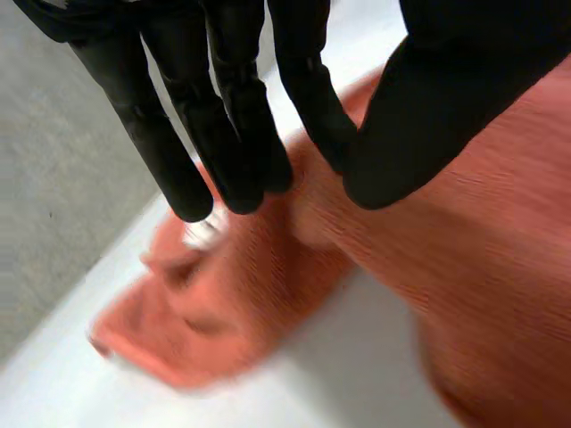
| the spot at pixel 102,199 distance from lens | 0.58m |
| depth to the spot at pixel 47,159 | 0.53m |
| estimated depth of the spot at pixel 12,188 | 0.51m |
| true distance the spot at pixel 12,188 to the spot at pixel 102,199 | 0.12m |
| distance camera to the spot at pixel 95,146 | 0.56m |
